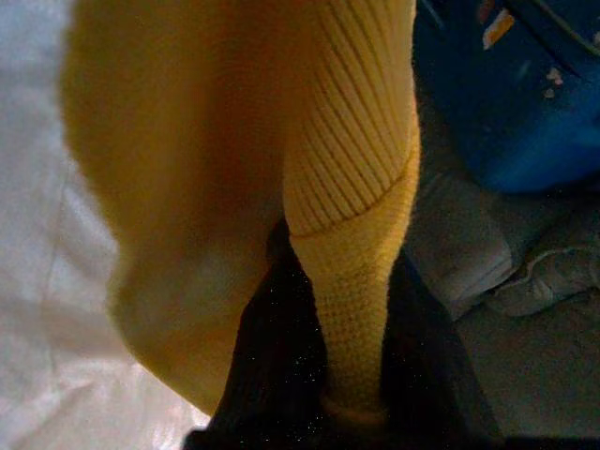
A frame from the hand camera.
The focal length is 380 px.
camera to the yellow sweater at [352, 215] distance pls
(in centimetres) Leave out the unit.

5.5

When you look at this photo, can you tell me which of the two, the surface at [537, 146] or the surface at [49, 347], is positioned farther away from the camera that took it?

surface at [537, 146]

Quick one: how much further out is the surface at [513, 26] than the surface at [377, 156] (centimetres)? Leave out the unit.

35.2

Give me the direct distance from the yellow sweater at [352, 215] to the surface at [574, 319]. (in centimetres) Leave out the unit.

47.7

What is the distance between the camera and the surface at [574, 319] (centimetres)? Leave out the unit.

41.2

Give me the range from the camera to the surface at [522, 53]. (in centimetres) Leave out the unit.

39.5

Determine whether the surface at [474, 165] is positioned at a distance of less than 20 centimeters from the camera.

No

